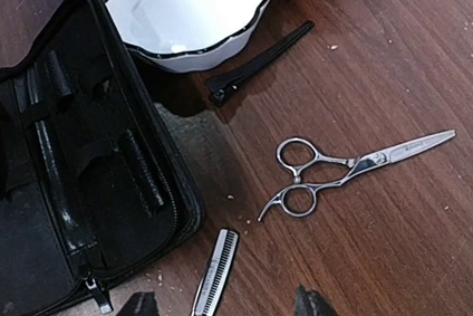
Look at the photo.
Sweeping your eyes across from the right edge, would the black case at 103,198 be seen after or before the midpoint?
A: after B: before
A: after
Would a small pan to the left move the black case at 103,198 closer to the edge of the picture?
A: yes B: no
B: no
